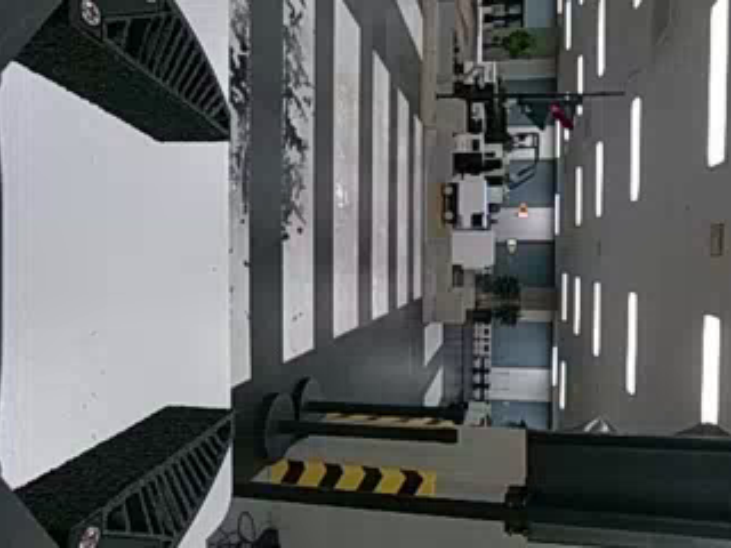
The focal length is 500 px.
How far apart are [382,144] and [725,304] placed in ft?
9.857

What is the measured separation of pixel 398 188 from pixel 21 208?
477.2 centimetres

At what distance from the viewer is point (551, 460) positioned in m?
1.451

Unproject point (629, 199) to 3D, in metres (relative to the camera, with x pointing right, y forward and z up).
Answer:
(3.465, 6.180, 0.978)

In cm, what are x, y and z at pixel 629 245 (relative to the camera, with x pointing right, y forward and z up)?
(344.2, 614.4, 37.3)

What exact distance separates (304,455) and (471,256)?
6.674 m

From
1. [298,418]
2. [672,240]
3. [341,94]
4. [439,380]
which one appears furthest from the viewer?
[439,380]

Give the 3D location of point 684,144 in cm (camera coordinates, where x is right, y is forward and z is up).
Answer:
(290.2, 422.1, 118.0)

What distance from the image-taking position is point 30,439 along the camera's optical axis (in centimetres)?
39.8

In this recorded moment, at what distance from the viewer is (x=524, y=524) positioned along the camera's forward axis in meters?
1.352

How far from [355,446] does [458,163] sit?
7225mm

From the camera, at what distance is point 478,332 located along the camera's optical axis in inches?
446.82

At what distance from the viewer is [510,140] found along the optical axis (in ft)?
31.933

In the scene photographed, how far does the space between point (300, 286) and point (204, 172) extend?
7.172ft

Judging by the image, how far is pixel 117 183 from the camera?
47.2 centimetres

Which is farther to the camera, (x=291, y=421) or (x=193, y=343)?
(x=291, y=421)

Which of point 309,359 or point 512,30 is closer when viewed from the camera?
point 309,359

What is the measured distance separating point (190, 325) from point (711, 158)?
4235 mm

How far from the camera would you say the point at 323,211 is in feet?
10.107

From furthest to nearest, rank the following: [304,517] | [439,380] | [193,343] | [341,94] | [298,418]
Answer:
[439,380] → [341,94] → [298,418] → [304,517] → [193,343]

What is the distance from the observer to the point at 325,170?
3097 millimetres

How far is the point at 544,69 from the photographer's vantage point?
33.951 ft
